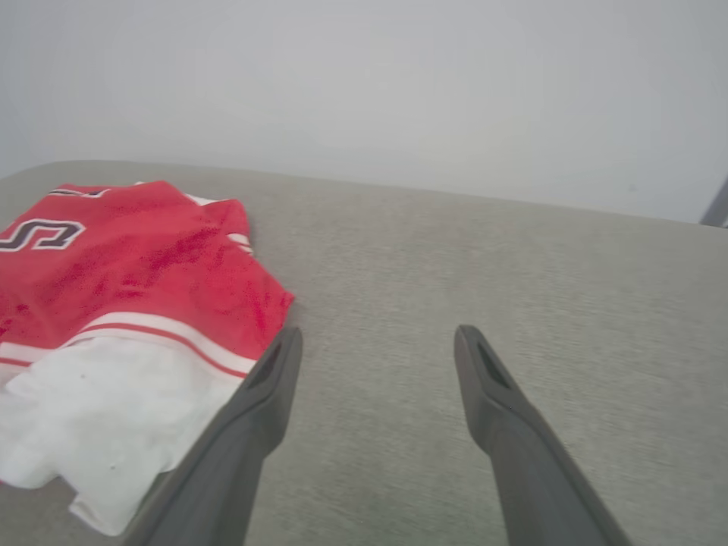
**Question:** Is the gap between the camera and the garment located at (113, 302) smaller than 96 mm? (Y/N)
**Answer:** N.

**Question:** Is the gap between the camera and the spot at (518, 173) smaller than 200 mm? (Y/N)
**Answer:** N.

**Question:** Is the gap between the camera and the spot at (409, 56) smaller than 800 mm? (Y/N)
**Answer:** Y.

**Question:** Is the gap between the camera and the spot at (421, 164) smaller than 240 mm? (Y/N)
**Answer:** N.

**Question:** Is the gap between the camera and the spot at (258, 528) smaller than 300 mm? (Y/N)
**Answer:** Y.

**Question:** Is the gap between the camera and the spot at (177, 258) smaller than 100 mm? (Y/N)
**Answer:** N.

